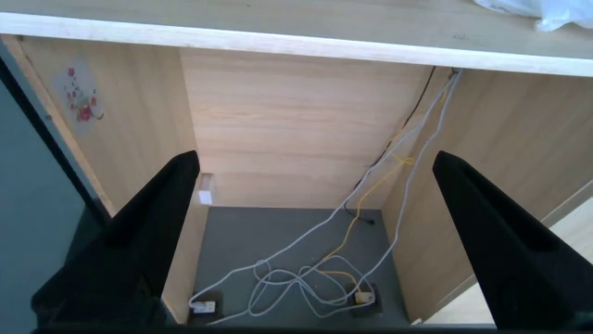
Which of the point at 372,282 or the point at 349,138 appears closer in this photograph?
the point at 349,138

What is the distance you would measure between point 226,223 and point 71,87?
2.896 feet

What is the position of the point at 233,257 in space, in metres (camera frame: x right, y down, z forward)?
(-0.227, 0.298, 1.121)

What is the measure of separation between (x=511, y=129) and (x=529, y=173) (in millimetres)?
104

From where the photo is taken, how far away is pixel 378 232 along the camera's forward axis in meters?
1.238

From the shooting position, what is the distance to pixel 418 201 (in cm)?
101.4

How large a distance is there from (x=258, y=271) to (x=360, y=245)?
1.318 ft

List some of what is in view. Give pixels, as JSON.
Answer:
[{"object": "bag", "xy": [548, 11]}]

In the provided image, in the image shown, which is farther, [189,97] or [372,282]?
[372,282]

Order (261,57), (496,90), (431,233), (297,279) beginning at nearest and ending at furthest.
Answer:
(496,90), (261,57), (431,233), (297,279)

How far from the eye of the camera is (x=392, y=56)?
0.286 meters

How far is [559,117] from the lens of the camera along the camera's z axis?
1.821ft

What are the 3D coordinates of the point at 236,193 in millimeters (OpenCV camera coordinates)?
(-230, 72, 1189)

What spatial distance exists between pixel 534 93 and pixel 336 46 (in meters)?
0.541

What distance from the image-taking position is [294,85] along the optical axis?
861 mm

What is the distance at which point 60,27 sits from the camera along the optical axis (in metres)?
0.259

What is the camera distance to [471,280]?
76.9cm

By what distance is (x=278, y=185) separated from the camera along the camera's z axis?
1165mm
